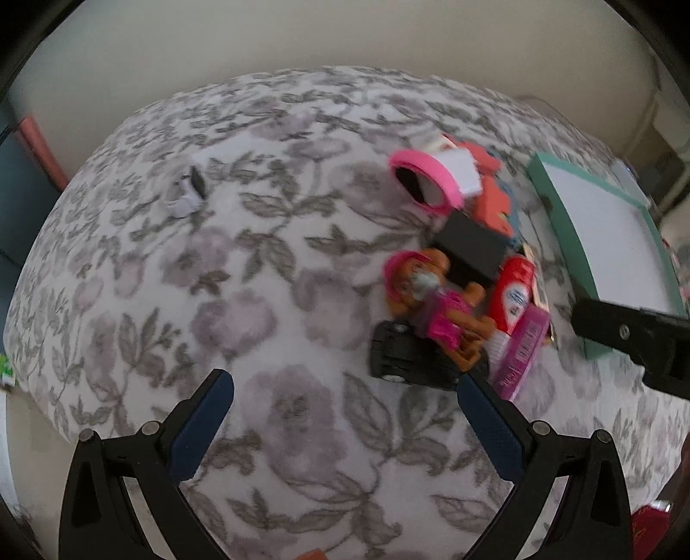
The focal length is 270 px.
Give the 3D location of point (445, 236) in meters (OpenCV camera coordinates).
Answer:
(0.066, -0.039, 0.160)

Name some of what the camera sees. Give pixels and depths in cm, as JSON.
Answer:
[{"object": "black toy car", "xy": [406, 357], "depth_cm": 13.0}, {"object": "floral blanket", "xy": [258, 267], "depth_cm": 18.9}, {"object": "purple tube", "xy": [524, 353], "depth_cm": 13.4}, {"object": "red tube", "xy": [513, 292], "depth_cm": 14.3}]

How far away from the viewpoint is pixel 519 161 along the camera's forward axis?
0.789ft

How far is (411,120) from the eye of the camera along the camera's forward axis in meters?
0.27

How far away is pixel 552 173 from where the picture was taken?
22.6 centimetres

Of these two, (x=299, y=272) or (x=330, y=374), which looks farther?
(x=299, y=272)

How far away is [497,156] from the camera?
0.723 ft

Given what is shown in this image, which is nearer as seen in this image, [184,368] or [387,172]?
[184,368]

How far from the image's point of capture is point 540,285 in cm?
15.6

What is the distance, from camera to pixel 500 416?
0.235 feet

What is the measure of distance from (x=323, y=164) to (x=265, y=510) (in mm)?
287

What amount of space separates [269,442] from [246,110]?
1.371ft

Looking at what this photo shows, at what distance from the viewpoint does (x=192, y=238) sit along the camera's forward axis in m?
0.20

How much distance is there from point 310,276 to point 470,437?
15.3 cm

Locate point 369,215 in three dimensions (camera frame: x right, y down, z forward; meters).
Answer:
(0.020, -0.065, 0.206)

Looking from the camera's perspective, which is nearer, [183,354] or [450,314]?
[450,314]

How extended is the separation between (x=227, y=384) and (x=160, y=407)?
10.4 centimetres

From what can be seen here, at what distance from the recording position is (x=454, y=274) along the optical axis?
17.1cm
